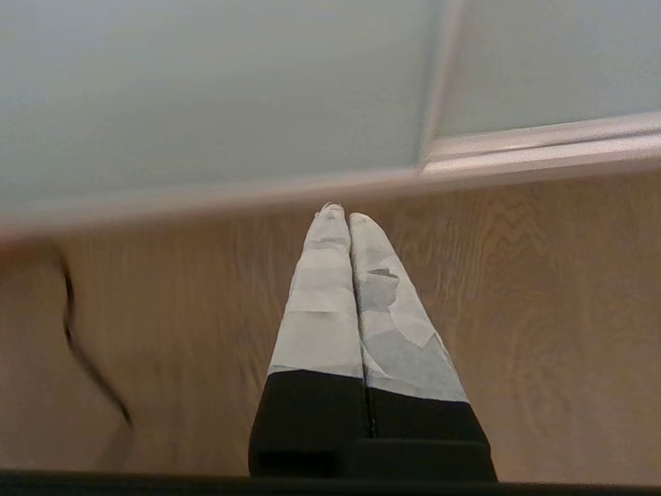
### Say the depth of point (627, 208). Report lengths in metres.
0.751

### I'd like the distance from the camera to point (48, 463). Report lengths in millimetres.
719

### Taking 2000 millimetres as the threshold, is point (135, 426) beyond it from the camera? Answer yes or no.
no

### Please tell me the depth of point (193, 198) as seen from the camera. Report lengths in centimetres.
76.4

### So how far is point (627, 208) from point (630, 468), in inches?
15.7

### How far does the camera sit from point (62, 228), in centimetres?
83.0

